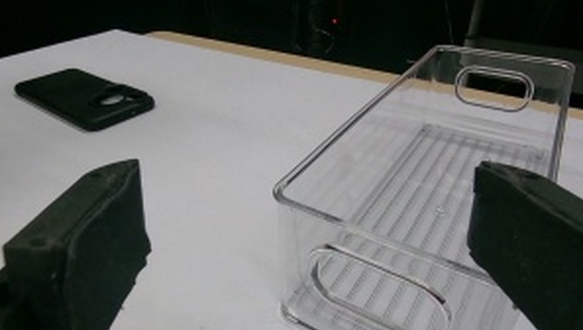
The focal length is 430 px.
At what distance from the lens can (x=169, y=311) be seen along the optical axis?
214mm

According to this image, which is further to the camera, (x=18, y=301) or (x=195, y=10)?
(x=195, y=10)

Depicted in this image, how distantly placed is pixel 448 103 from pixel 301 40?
1.731 meters

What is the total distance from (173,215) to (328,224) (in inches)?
5.94

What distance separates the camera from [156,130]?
386 millimetres

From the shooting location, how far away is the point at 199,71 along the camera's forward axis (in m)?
0.521

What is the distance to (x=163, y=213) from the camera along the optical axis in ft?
0.925

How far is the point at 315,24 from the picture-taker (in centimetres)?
207.3

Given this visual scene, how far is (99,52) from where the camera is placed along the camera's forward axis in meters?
0.593

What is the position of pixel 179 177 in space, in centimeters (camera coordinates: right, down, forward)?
(-8.5, 1.0, 31.8)

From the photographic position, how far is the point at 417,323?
0.204m

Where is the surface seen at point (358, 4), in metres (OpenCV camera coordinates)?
(0.316, -0.765, 2.039)

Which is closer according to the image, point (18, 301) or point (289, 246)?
point (18, 301)

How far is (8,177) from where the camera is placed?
0.314m

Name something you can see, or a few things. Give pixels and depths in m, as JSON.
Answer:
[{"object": "bin", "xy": [434, 195], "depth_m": 0.300}, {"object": "case", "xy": [87, 101], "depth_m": 0.416}]

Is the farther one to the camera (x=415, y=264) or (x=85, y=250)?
(x=415, y=264)

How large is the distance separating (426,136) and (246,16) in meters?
1.471

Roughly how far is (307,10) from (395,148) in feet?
6.043
